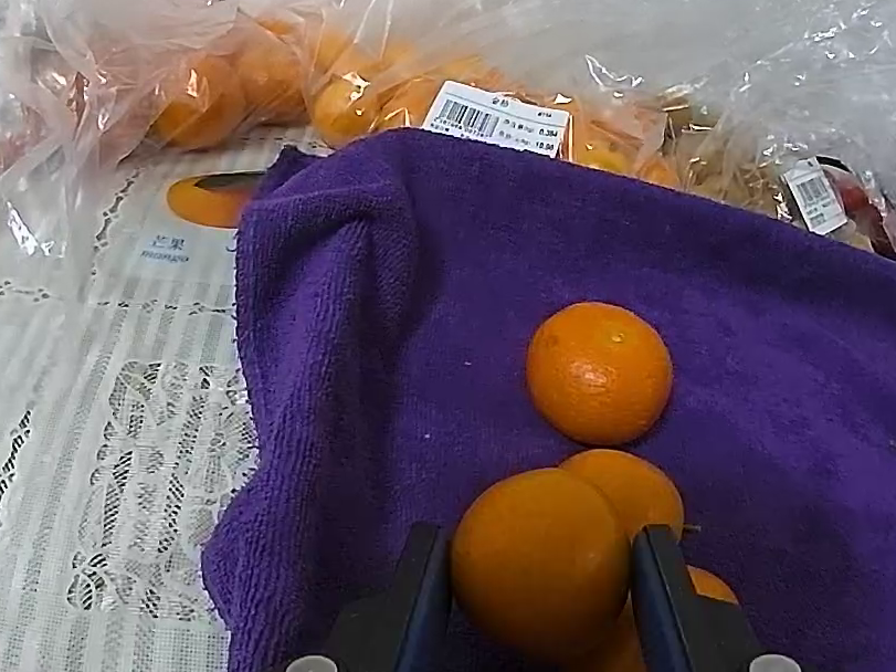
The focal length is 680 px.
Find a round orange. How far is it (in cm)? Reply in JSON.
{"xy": [597, 364], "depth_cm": 17.5}
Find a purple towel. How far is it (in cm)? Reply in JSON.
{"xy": [836, 439], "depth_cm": 22.4}
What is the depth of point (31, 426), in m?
0.141
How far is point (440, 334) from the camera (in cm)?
20.4
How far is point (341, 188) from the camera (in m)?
0.180
